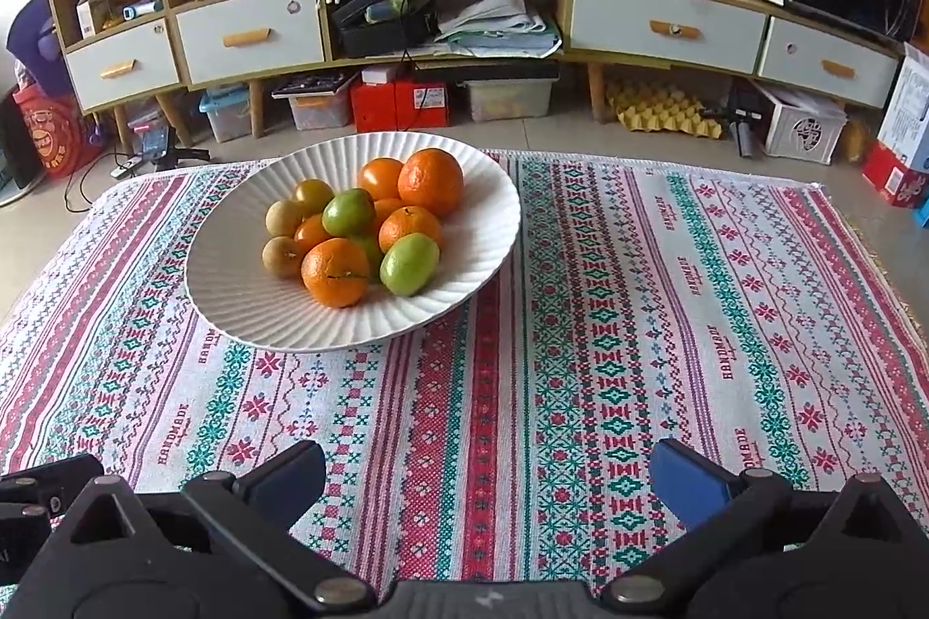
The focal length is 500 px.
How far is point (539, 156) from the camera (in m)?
0.403
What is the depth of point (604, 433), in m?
0.245
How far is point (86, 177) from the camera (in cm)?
107.8
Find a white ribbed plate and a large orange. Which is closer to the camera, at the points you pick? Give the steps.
White ribbed plate: pixel (249, 305), depth: about 26.1 cm
Large orange: pixel (429, 180), depth: about 29.1 cm
Depths: 26.1 < 29.1
Answer: white ribbed plate
